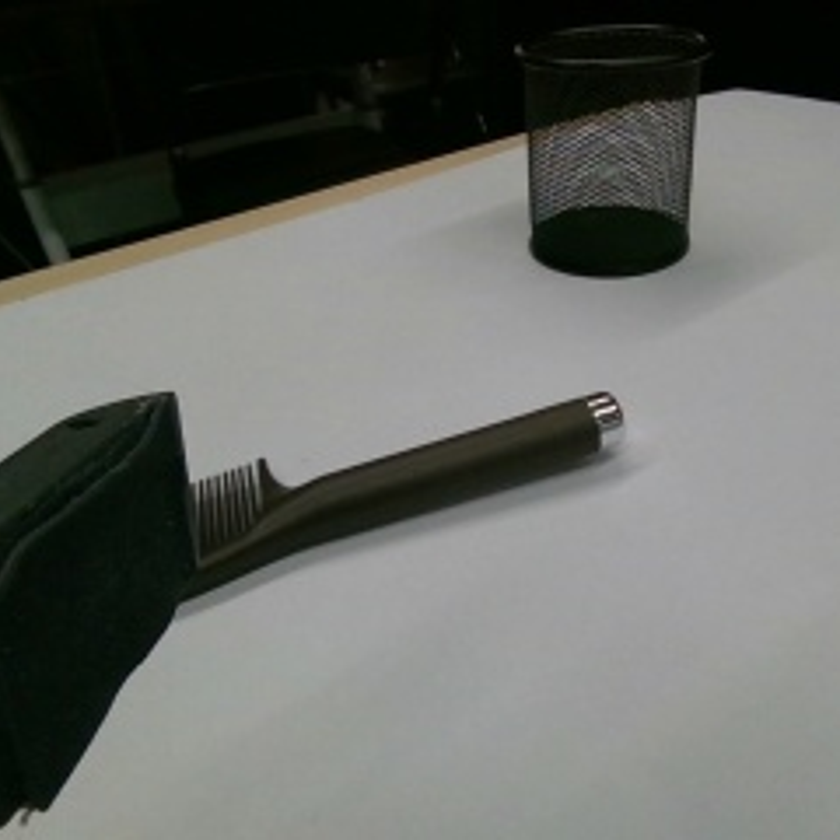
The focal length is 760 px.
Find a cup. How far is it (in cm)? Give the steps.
Position in the image: (610, 148)
Edges: (530, 150), (691, 150)
Size in pixels = 691 - 530 = 161 px
True size: about 7.5 cm
Distance = focal length * true size / size in pixels = 760 * 7.5 / 161 = 35.4 cm
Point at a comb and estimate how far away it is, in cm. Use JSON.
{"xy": [435, 474], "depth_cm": 23.4}
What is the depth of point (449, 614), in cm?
20.5
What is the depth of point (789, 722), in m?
0.17
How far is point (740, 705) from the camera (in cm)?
17.8
